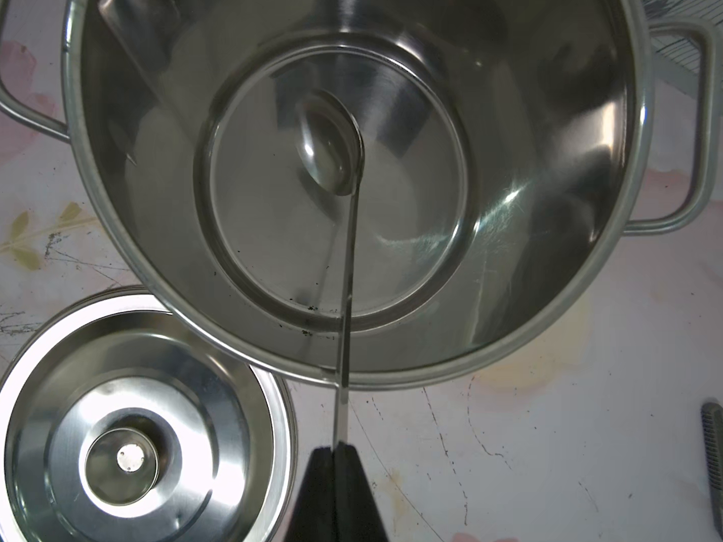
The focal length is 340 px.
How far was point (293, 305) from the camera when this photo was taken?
0.306 meters

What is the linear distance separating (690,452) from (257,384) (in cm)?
41.9

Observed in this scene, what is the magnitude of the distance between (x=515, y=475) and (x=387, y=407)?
135mm

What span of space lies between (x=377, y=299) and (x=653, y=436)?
29.4 centimetres

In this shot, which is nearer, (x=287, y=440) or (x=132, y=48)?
(x=132, y=48)

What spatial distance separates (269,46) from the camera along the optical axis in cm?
29.2

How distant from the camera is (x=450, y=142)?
329 mm

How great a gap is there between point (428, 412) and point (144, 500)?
25.3cm

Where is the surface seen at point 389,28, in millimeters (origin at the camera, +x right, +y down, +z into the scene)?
(23, -196, 298)

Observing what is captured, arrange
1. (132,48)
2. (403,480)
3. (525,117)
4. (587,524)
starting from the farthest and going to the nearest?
(587,524), (403,480), (525,117), (132,48)

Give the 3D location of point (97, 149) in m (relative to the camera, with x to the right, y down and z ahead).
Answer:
(-0.115, -0.049, 0.137)

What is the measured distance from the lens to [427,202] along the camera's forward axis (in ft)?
1.073

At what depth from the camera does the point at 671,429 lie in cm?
35.8

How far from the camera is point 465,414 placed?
32.8 cm

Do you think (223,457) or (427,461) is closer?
(223,457)

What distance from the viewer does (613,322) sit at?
0.354 meters

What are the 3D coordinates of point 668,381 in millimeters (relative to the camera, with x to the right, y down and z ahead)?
(295, 100, 360)

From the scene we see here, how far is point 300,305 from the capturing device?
0.307 metres

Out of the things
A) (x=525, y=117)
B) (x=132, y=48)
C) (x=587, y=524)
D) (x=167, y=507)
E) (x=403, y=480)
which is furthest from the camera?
(x=587, y=524)

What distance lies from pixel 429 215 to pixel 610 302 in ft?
0.640

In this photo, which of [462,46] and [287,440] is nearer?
[462,46]

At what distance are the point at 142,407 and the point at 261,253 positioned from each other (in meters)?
0.157

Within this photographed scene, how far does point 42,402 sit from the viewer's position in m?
0.267
